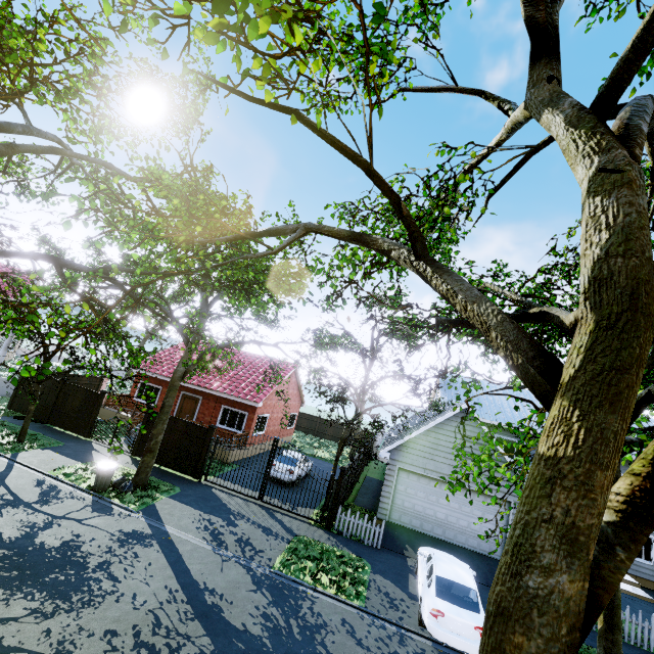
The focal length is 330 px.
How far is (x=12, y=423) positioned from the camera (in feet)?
56.4

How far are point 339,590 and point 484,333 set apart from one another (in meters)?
11.0

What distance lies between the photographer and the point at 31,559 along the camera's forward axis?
8.17 meters

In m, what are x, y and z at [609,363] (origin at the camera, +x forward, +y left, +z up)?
(1.99, -1.72, -0.22)

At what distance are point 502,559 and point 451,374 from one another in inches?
997

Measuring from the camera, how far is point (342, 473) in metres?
14.4

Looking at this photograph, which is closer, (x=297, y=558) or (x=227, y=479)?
(x=297, y=558)

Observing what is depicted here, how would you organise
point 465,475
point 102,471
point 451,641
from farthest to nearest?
point 102,471
point 451,641
point 465,475

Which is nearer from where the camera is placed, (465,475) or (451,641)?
(465,475)

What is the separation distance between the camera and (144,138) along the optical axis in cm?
1049

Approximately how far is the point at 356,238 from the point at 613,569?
13.6 feet

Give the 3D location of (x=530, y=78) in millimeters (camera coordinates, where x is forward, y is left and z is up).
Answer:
(3543, -2209, 2696)

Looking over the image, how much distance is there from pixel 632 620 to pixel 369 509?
1048 centimetres

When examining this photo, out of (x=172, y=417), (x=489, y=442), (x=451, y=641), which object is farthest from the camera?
(x=172, y=417)

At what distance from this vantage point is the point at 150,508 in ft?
40.1

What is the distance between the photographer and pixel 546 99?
127 inches

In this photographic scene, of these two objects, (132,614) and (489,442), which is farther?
(132,614)

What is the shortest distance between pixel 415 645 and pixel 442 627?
2.84ft

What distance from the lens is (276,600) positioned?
9.02m

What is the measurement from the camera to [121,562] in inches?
351

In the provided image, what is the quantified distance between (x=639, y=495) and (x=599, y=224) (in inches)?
70.9

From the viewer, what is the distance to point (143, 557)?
369 inches

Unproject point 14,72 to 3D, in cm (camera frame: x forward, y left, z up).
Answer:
(658, 628, 513)
